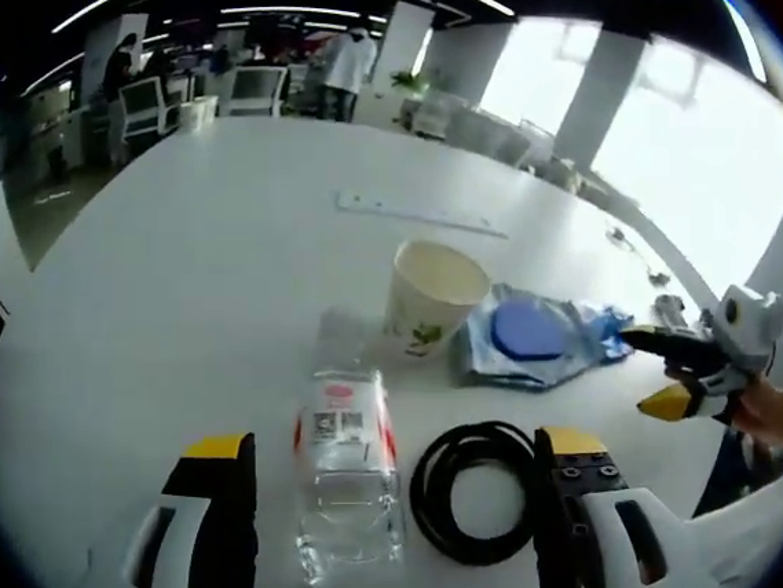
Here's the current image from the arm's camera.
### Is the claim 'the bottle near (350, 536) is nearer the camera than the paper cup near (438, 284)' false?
no

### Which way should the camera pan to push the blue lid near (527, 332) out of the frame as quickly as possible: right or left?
left

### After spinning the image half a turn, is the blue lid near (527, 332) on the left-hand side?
yes

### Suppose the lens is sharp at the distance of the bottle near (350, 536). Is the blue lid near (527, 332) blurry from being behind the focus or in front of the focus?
behind the focus

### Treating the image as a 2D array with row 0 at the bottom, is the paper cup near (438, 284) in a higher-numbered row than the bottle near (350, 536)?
yes

